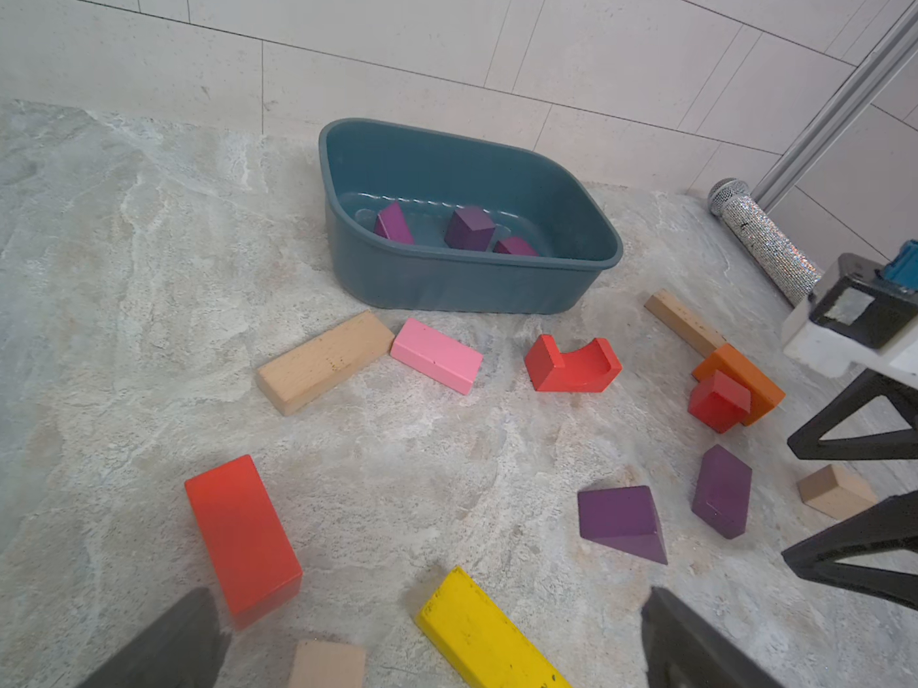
The distance separating the storage bin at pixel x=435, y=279 from the fingertips is 9.6 inches.
Lining the jaws up with the yellow bar requires a translation of 1.2 inches right and 5.0 inches down.
Relative to the jaws, the side-to-side position of the red block is 3.4 inches left.
The camera is separated from the yellow bar by 8.1 inches.
